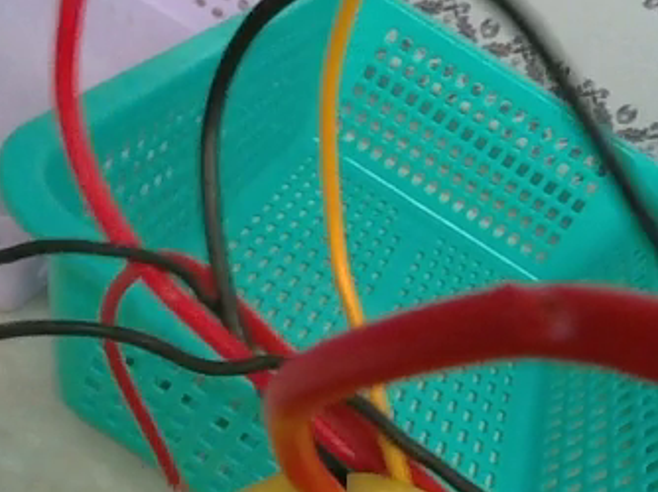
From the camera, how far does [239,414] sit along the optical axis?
233mm

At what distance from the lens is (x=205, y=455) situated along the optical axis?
25.9cm

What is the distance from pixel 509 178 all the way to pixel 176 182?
24.8cm

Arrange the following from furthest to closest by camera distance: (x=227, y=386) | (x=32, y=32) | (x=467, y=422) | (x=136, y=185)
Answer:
(x=32, y=32) > (x=467, y=422) > (x=136, y=185) > (x=227, y=386)

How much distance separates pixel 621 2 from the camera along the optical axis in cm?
53.4

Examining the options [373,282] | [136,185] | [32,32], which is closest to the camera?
[136,185]

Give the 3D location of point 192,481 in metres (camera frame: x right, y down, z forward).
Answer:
(-0.048, 0.083, 0.274)

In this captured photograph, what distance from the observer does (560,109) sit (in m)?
0.480

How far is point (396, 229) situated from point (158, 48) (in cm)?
20.0

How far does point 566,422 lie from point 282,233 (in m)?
0.173

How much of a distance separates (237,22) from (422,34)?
17.8cm

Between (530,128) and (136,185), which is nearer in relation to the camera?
(136,185)

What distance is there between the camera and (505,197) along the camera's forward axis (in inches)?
19.74

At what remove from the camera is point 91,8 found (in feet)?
1.681

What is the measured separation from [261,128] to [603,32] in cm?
28.1

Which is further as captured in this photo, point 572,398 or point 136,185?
point 572,398

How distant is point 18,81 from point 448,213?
272mm

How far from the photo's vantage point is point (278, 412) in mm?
66

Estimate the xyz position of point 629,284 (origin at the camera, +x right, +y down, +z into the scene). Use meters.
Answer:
(0.167, 0.021, 0.431)

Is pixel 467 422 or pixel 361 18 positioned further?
pixel 361 18

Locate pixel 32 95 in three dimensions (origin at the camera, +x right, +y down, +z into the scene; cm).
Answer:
(-15.9, -8.1, 41.2)

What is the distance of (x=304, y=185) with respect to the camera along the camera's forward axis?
473mm

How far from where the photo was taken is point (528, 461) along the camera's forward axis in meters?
0.369
